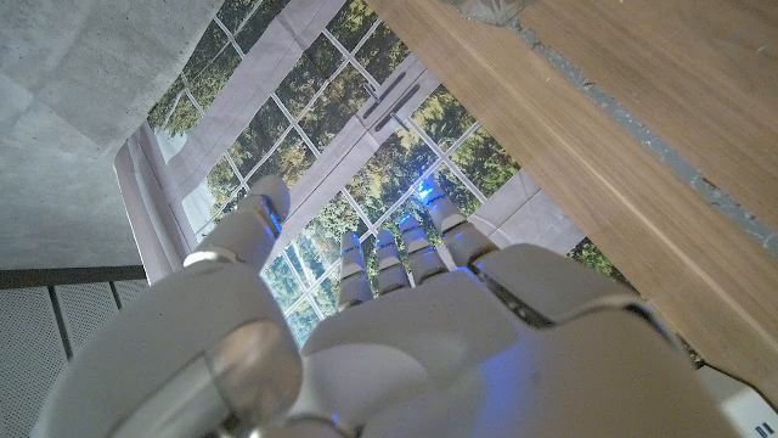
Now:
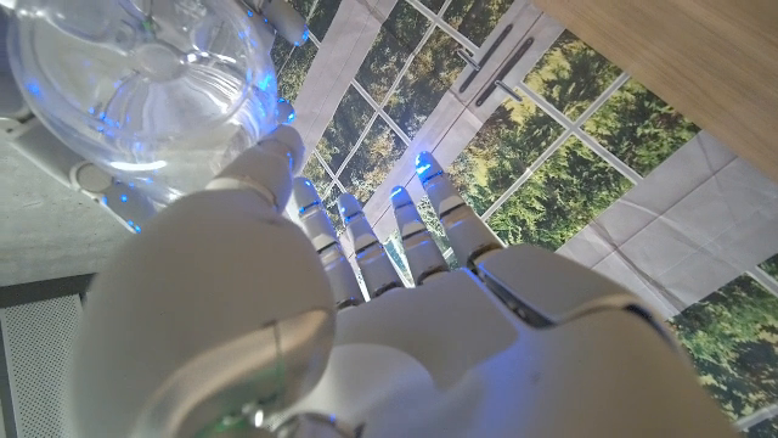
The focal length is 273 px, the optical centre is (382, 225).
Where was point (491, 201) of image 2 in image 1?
[382, 211]
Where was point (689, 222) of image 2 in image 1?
[515, 234]
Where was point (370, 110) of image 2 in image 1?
[285, 122]
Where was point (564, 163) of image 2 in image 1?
[437, 184]
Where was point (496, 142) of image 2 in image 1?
[389, 162]
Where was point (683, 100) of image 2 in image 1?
[510, 147]
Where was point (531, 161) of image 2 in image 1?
[414, 180]
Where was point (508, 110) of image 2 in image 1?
[399, 137]
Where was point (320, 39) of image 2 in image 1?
[244, 51]
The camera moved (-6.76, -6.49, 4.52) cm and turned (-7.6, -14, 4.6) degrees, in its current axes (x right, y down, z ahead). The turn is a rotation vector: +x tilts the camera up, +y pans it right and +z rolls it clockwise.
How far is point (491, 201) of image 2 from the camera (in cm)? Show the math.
In image 1: (382, 211)
Lens distortion: small
Without the rotation = (382, 211) rotated by (7.6, 14, -4.6) degrees = (448, 170)
Parallax in x = 448 - 491 = -43 px
Pixels from centre = 448 - 382 = 66 px
Depth = (focal length * move right - pixels from centre * move ahead) / parallax = (273 * (-6.76) - 66 * 4.52) / (-43) = (-1845.48 - 298.32) / (-43) = -2143.8 / (-43) = 49.9 cm
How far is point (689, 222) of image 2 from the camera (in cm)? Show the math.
In image 1: (515, 234)
Lens distortion: small
Without the rotation = (515, 234) rotated by (7.6, 14, -4.6) degrees = (611, 180)
Parallax in x = 611 - 689 = -78 px
Pixels from centre = 611 - 382 = 229 px
Depth = (focal length * move right - pixels from centre * move ahead) / parallax = (273 * (-6.76) - 229 * 4.52) / (-78) = (-1845.48 - 1035.08) / (-78) = -2880.56 / (-78) = 36.9 cm
